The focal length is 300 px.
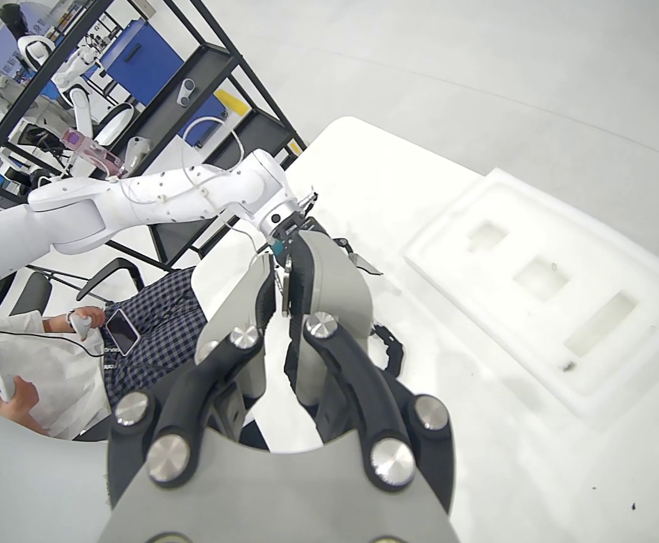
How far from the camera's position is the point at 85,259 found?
2.296 metres

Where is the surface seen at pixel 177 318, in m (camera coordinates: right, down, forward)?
(-0.462, 0.143, 0.855)

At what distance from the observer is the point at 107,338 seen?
0.853 m

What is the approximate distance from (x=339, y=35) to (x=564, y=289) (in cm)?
234.3

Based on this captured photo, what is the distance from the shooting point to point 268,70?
7.425 feet

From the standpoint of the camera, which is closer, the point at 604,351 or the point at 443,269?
the point at 604,351

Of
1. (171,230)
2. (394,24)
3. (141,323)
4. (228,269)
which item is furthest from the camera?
(394,24)

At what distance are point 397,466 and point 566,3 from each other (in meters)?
2.132

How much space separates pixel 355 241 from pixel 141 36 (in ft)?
7.329

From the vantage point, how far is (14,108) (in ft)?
2.141

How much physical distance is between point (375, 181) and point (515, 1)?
1.700 meters

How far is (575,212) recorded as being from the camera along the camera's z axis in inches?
16.95

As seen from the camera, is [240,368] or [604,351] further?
[604,351]

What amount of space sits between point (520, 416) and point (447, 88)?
1522 mm

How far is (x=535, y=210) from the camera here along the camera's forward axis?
45.6 centimetres

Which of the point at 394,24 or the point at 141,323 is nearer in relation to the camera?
the point at 141,323

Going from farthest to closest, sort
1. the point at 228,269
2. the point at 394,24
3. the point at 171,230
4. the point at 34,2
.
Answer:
1. the point at 34,2
2. the point at 394,24
3. the point at 171,230
4. the point at 228,269

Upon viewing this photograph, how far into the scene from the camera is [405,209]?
0.579m

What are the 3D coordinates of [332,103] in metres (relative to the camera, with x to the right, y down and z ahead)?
(0.012, -1.029, 1.761)

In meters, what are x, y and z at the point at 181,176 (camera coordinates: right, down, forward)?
(-0.223, -0.142, 0.415)

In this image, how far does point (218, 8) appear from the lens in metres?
3.382

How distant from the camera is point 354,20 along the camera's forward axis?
6.509 feet

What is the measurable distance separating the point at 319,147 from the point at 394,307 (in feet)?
1.486
